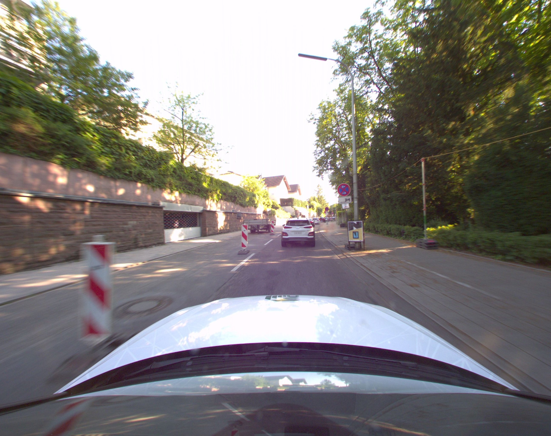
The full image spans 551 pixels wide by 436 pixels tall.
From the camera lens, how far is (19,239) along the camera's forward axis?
20.1 feet

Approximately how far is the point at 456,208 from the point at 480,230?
285 centimetres

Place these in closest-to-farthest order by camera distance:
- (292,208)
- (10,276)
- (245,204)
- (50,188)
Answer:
(10,276)
(50,188)
(245,204)
(292,208)

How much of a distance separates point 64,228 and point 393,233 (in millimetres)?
14837

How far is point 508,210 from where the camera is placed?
20.4ft

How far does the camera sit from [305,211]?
72599 mm

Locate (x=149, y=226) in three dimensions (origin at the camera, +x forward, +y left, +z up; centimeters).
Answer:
(1144, 723, -53)

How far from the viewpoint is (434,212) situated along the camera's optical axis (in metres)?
11.0

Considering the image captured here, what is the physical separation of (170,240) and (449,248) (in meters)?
15.1

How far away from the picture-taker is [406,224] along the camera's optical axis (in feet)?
38.9

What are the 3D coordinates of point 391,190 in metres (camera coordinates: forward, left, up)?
(12.66, -6.87, 1.62)

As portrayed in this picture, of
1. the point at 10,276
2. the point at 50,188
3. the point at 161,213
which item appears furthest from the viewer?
the point at 161,213

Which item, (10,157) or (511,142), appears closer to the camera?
(511,142)

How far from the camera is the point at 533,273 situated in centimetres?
440

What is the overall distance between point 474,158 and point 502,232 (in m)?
3.81

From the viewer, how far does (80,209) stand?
7897 millimetres

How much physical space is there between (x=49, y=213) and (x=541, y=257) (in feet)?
45.8

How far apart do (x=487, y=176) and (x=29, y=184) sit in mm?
14999

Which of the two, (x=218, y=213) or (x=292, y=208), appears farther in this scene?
(x=292, y=208)

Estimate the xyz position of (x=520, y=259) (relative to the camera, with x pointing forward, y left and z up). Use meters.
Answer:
(5.11, -5.97, -1.05)

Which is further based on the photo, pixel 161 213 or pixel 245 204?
pixel 245 204

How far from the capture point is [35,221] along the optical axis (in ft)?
21.3

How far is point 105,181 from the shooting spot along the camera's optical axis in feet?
31.5
